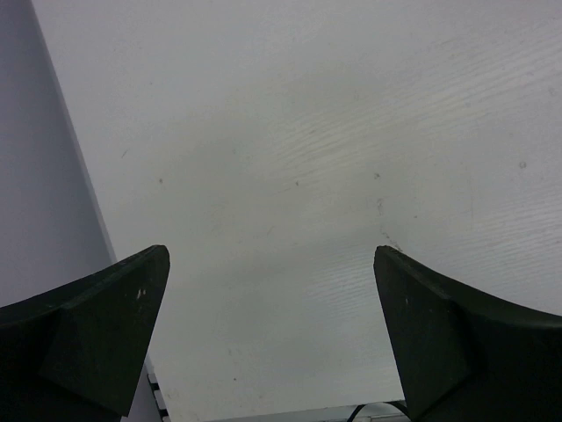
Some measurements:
Question: How far does the camera sit from point (x=198, y=51) (cm)? Round it.
Answer: 29

Question: How far away does point (x=438, y=318) sit from the point where this was shot (cm)? Round it.
Answer: 9

Question: Need the closer of point (x=117, y=183) and point (x=357, y=100) to the camera.
Answer: point (x=357, y=100)

Question: From this vantage point, how far off is point (x=286, y=53) (cm)? Round it.
Answer: 26

Question: Tell me the distance from the camera to point (x=513, y=272). Report lengths in cm. Round it.
Answer: 23

